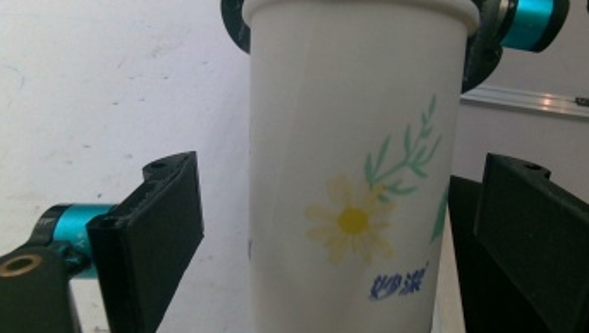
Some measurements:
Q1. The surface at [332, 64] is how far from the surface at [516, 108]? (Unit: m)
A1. 1.234 meters.

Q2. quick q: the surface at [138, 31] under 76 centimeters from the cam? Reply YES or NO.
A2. YES.

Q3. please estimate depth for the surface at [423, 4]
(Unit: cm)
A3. 7.3 centimeters.

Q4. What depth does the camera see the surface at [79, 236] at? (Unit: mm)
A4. 77 millimeters.

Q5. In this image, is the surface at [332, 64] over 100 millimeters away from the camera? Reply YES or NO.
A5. NO.

